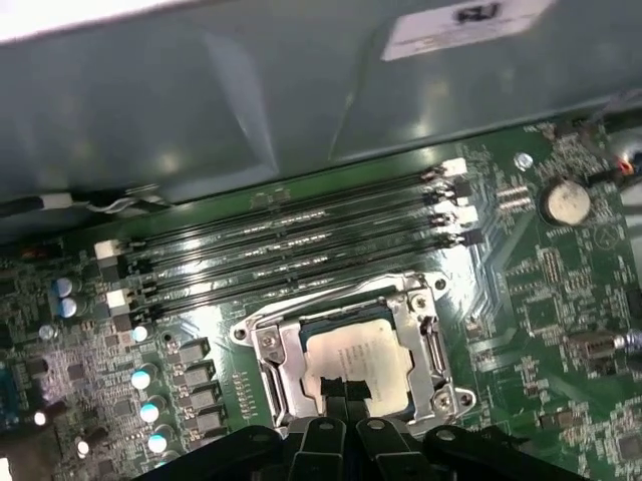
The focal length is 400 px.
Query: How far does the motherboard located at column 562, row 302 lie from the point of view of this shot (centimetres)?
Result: It's 19.0 centimetres away.
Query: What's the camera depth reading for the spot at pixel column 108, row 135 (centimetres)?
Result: Approximately 9.3 centimetres.
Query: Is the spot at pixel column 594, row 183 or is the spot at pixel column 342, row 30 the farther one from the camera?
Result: The spot at pixel column 594, row 183, by depth.
